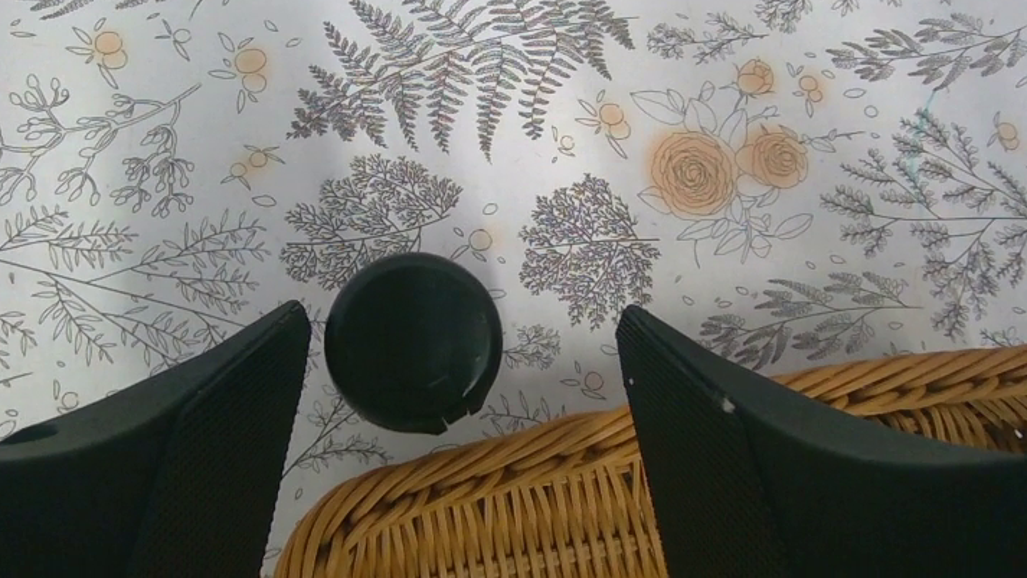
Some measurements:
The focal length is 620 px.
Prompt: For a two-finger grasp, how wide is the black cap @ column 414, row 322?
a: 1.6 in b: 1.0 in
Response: a

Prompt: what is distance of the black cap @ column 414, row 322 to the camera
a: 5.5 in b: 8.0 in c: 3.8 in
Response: a

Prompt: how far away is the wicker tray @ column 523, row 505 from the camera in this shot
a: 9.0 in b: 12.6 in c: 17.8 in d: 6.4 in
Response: a

